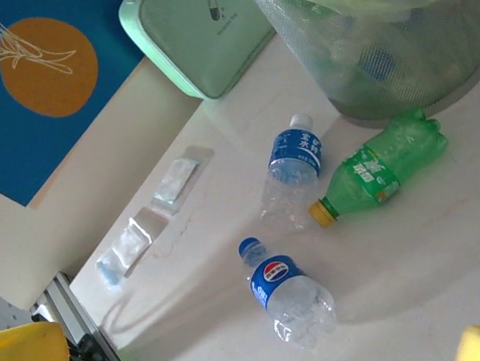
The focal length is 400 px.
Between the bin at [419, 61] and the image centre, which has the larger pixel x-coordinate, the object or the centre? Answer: the object
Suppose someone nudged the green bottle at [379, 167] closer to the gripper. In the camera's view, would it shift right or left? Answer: left
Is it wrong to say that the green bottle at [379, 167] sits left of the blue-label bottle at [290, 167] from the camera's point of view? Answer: yes
